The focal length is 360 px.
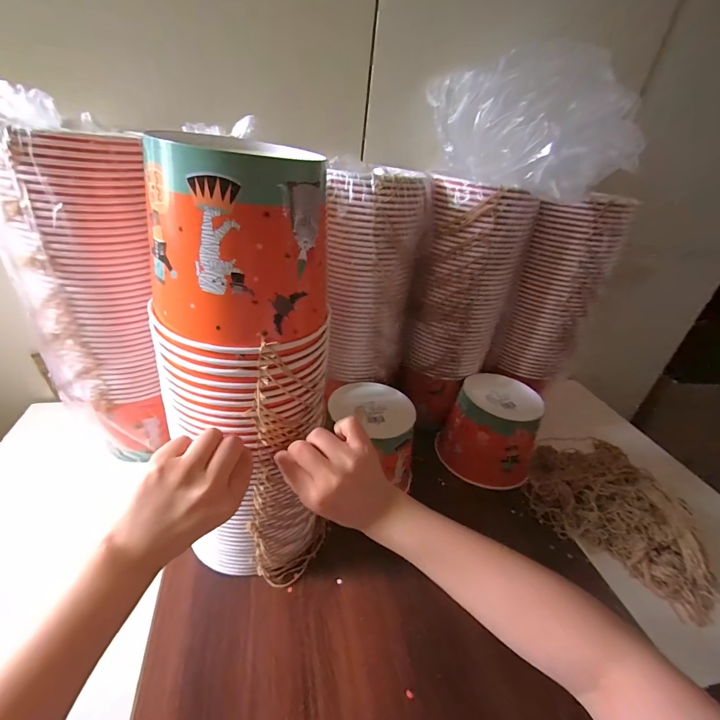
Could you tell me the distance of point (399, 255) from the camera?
50.3cm

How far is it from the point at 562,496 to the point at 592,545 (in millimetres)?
74

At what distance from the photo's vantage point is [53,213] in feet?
1.18

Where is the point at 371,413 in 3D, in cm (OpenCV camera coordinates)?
(1.8, 8.0, 54.6)

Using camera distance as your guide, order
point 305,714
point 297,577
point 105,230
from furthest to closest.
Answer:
1. point 297,577
2. point 105,230
3. point 305,714

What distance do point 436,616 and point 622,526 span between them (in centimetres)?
32.0

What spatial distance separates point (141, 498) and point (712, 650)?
0.68m

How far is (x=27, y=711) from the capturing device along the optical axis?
187mm

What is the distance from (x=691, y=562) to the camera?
0.51 meters

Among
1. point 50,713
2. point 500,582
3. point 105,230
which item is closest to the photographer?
point 50,713

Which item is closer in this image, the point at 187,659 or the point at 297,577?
the point at 187,659

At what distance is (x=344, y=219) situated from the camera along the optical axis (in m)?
0.46

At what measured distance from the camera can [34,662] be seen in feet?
0.63

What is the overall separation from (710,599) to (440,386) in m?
0.45

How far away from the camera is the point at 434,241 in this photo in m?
0.54

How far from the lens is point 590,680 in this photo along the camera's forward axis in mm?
256

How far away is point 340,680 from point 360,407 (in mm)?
316

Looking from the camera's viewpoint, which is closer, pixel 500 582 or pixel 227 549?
pixel 500 582

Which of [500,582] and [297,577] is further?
[297,577]

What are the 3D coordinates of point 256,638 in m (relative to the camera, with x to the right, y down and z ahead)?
(-0.111, 0.300, 0.389)

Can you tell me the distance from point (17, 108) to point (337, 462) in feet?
1.53

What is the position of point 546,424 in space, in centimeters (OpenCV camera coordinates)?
(54.1, 18.5, 105.0)

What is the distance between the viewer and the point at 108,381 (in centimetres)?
47.7
